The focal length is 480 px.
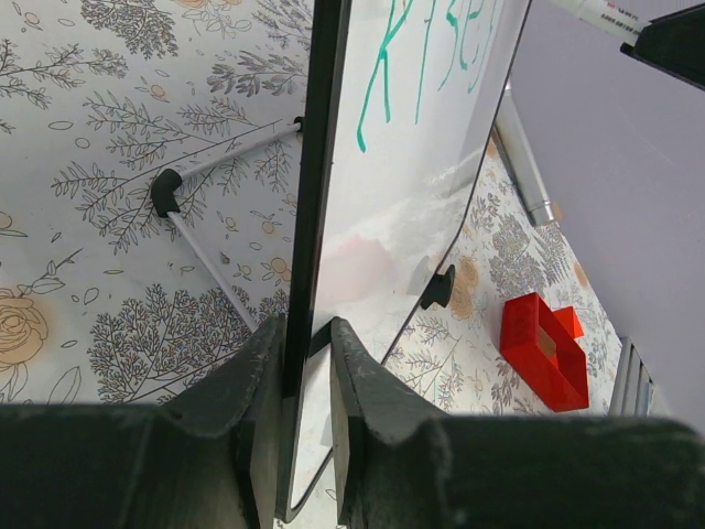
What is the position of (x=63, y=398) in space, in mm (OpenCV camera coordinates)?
(-108, 50, 166)

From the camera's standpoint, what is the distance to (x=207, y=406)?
0.076 m

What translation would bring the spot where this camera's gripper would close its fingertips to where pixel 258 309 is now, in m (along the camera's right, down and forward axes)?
(-0.035, 0.003, 0.101)

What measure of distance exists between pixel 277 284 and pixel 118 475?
0.779 ft

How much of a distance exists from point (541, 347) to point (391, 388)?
0.396m

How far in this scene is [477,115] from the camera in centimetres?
26.9

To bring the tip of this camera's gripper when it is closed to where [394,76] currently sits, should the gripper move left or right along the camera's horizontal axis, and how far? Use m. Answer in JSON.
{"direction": "right", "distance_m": 0.026}

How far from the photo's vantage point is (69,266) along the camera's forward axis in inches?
7.28

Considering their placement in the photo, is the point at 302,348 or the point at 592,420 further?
the point at 302,348

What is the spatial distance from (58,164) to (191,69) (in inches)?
4.50

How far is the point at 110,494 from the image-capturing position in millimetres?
29

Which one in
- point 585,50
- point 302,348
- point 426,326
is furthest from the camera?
point 585,50

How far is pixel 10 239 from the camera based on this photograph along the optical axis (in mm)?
172

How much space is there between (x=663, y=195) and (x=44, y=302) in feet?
2.421

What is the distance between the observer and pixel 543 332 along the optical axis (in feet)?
1.480

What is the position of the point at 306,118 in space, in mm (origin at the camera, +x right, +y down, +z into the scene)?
(-9, -29, 93)

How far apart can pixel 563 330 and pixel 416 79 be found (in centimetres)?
39.3

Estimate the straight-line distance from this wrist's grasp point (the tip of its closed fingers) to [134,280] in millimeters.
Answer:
100

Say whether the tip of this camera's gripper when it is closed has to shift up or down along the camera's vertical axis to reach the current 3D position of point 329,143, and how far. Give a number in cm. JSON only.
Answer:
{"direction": "up", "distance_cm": 4.5}

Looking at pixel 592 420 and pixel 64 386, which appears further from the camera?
pixel 64 386

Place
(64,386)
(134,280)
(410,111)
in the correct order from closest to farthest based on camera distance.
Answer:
(410,111)
(64,386)
(134,280)

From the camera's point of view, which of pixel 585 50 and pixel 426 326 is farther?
pixel 585 50

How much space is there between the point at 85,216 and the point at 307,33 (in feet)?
0.895

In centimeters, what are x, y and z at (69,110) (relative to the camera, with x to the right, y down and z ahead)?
(-13.2, -7.2, 20.9)

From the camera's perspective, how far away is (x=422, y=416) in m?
0.076

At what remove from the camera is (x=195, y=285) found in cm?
22.6

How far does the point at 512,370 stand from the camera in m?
0.438
